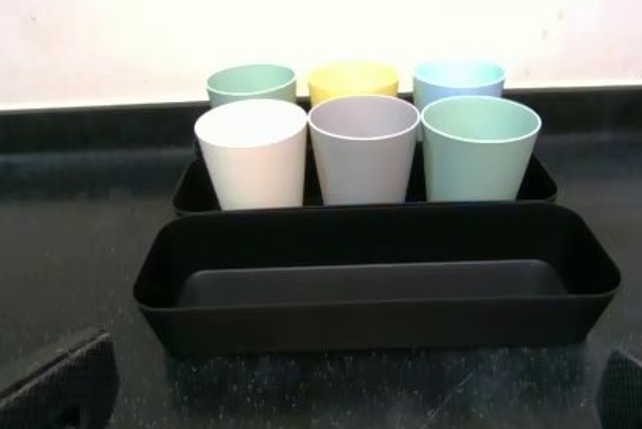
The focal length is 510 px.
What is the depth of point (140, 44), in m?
0.52
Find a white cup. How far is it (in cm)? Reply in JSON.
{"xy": [250, 120], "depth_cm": 39.5}
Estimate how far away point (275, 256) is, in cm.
36.2
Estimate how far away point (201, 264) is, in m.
0.36
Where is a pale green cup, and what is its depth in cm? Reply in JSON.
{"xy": [479, 128], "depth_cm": 40.2}
